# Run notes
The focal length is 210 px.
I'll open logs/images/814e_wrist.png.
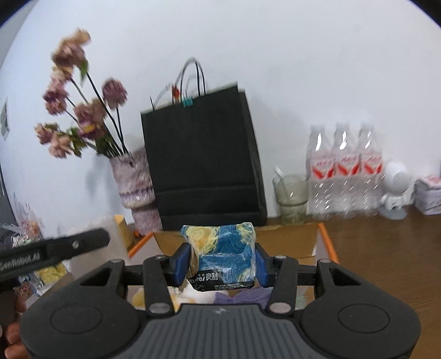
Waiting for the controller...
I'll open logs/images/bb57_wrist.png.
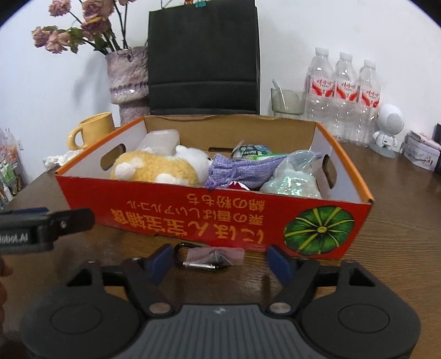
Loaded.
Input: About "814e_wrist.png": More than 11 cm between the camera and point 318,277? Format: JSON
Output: {"result": false}
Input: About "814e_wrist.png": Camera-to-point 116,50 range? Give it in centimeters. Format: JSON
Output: {"result_cm": 48.7}
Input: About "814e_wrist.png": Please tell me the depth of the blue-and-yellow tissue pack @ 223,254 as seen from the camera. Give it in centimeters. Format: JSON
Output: {"result_cm": 12.9}
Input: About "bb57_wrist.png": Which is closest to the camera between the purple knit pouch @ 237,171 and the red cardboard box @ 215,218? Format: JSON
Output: {"result": "red cardboard box"}
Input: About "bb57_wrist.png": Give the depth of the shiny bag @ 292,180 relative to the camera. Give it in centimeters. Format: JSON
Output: {"result_cm": 18.8}
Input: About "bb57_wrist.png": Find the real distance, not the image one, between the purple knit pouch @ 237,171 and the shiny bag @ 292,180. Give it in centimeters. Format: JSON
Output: {"result_cm": 6.0}
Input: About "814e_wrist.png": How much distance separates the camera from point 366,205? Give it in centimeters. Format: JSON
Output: {"result_cm": 42.2}
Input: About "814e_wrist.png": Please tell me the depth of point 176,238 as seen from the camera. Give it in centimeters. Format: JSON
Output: {"result_cm": 40.0}
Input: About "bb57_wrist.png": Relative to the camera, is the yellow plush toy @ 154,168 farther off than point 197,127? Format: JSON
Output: {"result": false}
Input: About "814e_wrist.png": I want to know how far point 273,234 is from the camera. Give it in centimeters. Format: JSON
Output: {"result_cm": 34.4}
